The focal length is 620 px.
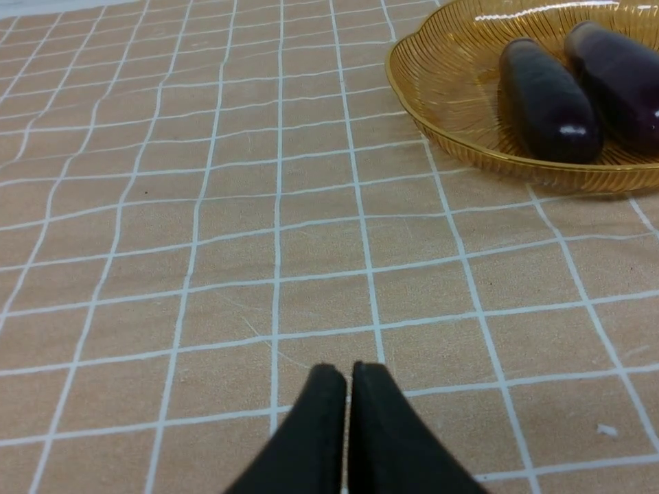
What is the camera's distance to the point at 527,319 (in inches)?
11.13

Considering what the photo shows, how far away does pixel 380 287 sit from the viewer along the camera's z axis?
1.015ft

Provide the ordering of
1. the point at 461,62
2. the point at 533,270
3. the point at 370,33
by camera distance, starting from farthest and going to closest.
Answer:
the point at 370,33
the point at 461,62
the point at 533,270

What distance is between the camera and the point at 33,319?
32.4 centimetres

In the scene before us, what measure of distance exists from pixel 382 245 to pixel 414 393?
9.7cm

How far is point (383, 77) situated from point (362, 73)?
0.020 metres

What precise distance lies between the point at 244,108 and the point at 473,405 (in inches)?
11.89

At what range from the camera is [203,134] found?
1.472ft

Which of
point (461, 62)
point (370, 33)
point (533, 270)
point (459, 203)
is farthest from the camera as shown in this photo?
point (370, 33)

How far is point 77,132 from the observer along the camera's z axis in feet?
1.543

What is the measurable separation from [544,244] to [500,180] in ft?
0.203

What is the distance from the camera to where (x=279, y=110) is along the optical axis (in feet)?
1.523

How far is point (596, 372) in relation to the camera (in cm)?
25.7

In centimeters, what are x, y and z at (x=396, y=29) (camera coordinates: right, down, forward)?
(5.9, -19.0, 54.5)

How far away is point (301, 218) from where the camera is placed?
360mm

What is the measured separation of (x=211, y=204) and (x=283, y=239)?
0.204ft

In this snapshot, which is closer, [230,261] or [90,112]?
[230,261]

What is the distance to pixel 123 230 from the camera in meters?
0.371

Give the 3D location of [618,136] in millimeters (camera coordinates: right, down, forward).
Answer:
(166, -64, 357)

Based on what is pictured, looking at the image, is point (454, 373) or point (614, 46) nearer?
point (454, 373)

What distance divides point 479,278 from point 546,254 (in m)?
0.038

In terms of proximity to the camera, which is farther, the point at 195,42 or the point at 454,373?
the point at 195,42

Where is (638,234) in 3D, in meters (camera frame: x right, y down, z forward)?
(0.157, -0.006, 0.316)
